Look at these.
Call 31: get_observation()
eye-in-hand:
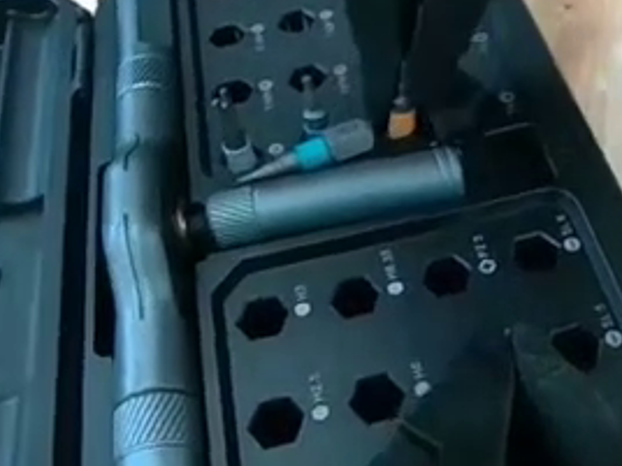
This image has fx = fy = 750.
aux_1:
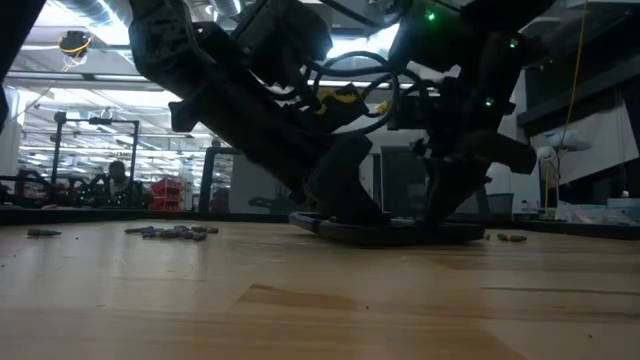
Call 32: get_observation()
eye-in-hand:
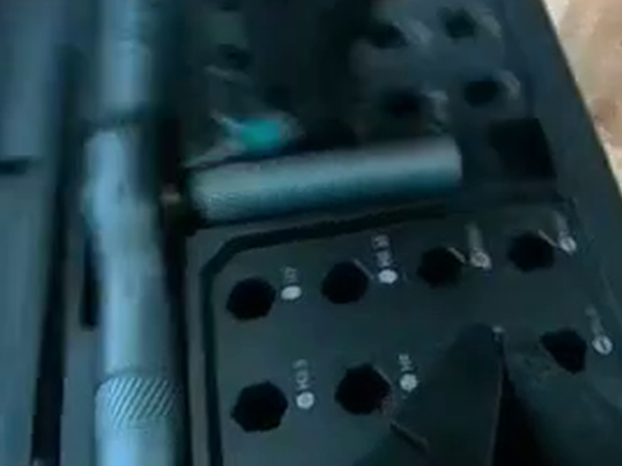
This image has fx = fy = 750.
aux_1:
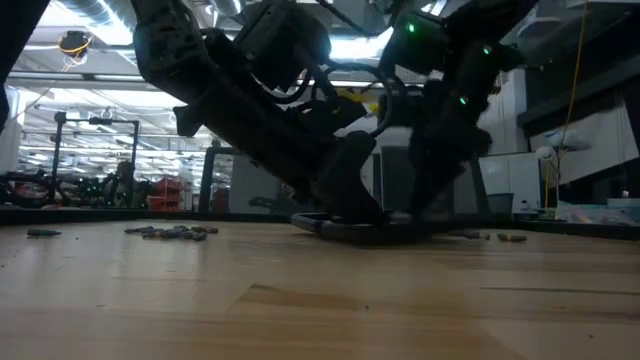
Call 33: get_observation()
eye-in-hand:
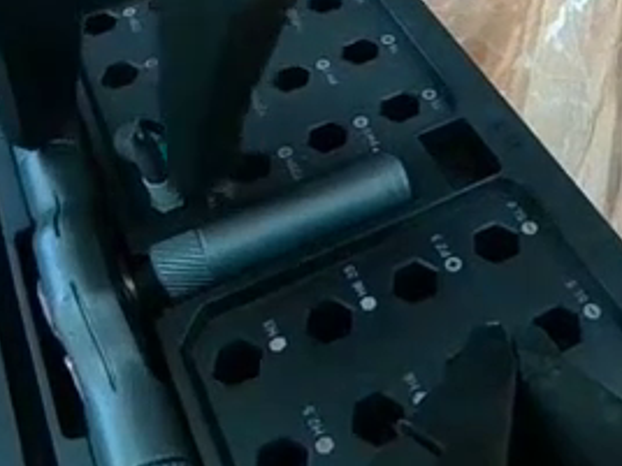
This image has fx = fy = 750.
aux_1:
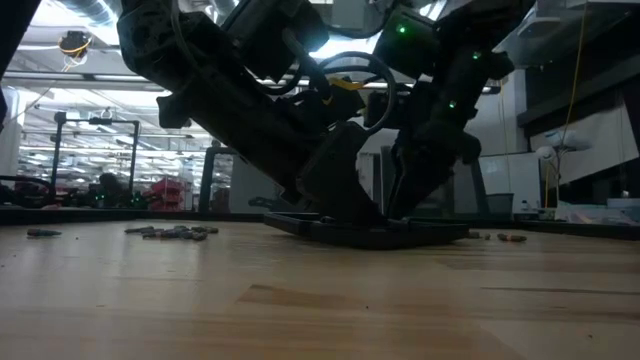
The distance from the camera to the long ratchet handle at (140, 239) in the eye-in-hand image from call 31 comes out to 12.9 cm.
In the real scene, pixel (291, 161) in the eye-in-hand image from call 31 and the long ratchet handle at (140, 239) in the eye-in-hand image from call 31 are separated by 3.0 cm, point to point.
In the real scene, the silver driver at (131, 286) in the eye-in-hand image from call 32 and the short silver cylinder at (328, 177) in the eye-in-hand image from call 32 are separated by 3.8 cm, point to point.
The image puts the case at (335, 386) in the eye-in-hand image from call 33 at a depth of 11.4 cm.
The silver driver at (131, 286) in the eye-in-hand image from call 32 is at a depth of 12.8 cm.
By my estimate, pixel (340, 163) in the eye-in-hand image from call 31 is 13.8 cm from the camera.
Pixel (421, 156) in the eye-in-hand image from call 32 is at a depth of 13.5 cm.
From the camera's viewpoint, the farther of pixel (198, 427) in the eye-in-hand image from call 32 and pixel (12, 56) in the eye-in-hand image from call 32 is pixel (12, 56) in the eye-in-hand image from call 32.
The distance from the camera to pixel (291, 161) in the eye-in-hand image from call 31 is 13.9 cm.
